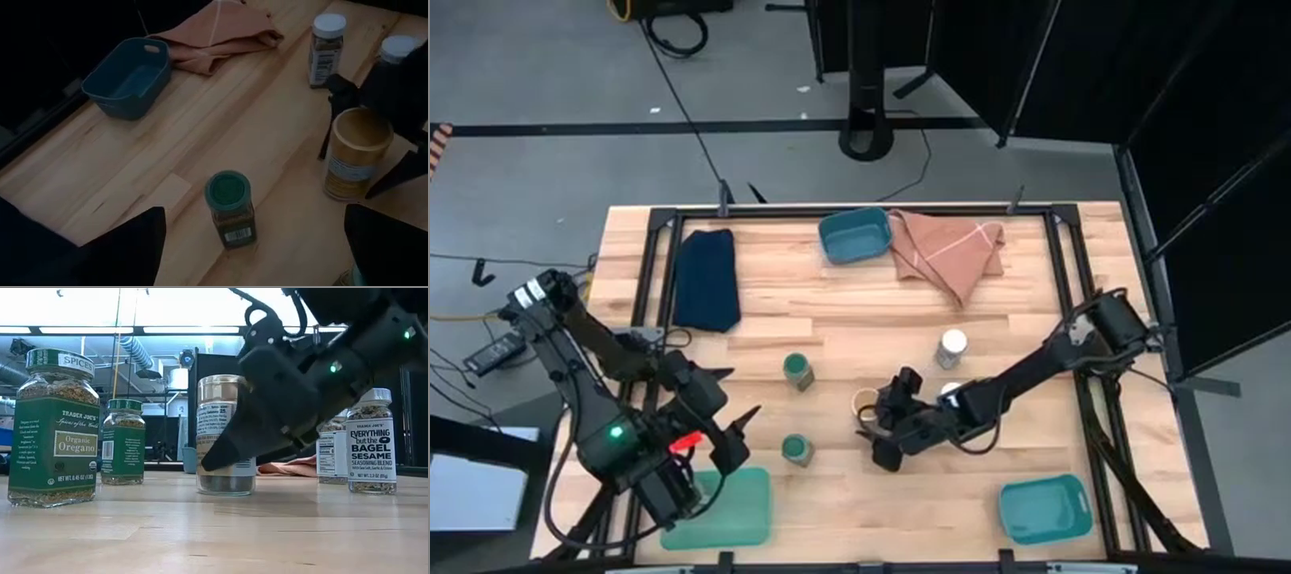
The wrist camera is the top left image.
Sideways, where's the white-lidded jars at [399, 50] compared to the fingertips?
Right 199 millimetres.
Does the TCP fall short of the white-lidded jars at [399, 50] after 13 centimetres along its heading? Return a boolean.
True
